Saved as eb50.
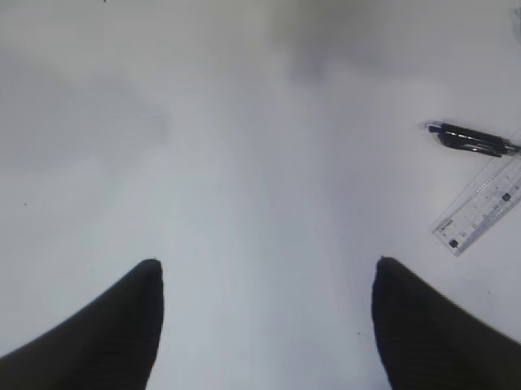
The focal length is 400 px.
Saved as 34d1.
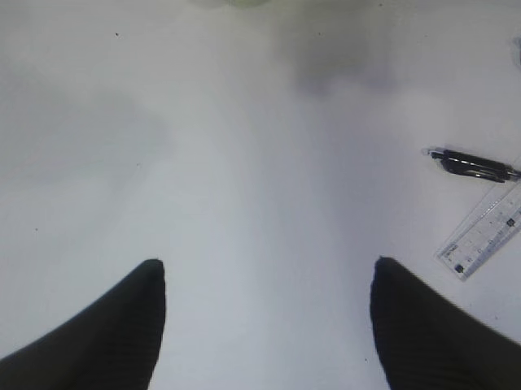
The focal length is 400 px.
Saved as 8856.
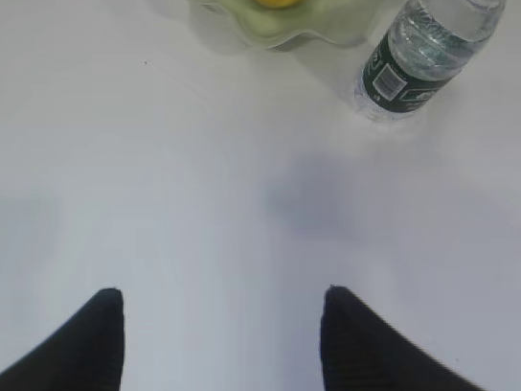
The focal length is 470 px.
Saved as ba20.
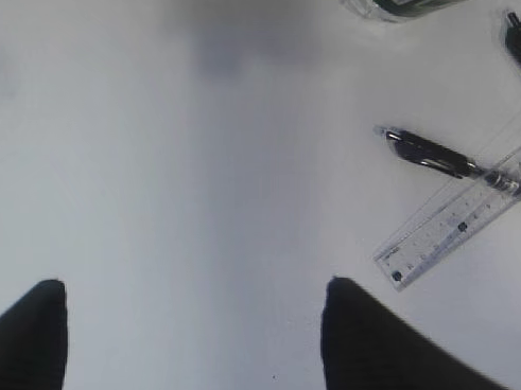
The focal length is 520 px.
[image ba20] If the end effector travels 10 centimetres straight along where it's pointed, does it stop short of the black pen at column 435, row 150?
Yes
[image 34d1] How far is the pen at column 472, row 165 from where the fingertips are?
23.6 centimetres
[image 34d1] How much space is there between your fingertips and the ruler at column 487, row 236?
24.9 centimetres
